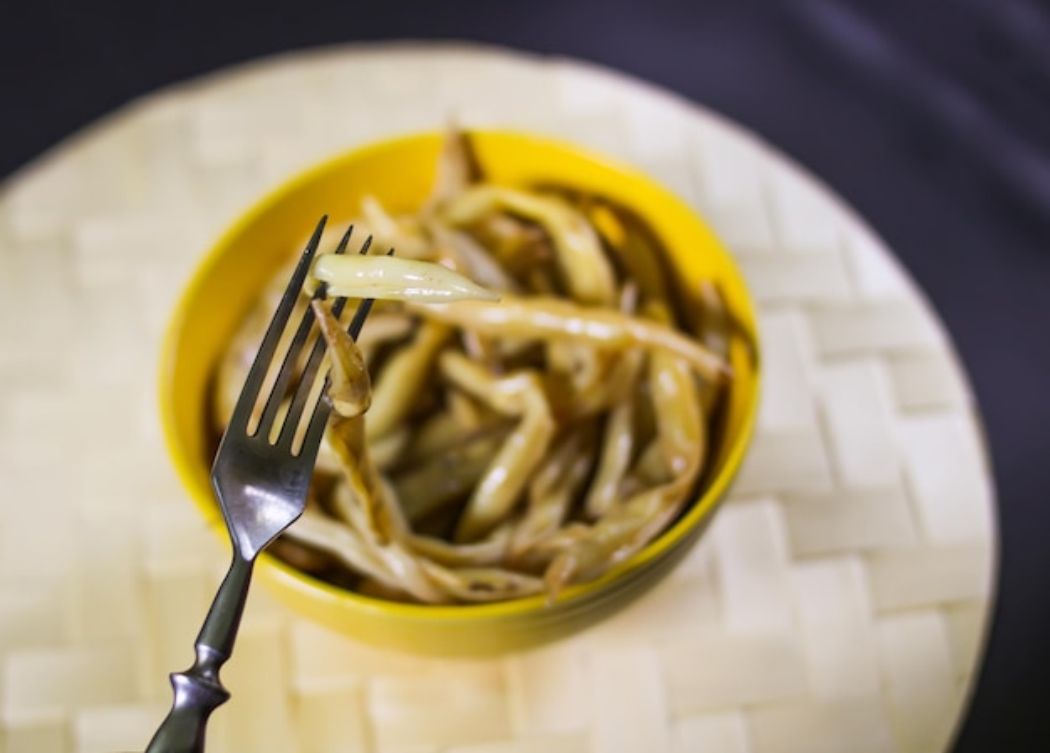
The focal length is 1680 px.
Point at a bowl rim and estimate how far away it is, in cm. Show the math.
Pixel: (500, 606)
Opposite edges: (163, 369), (752, 425)
Apparent span = √((752 - 163)² + (425 - 369)²) = 592 px
Real span ≈ 13.1 cm
Depth = focal length · real span / apparent span = 1680 · 13.1 / 592 = 37.2 cm
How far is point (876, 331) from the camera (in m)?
0.463
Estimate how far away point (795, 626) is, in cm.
41.6
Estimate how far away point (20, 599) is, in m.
0.418
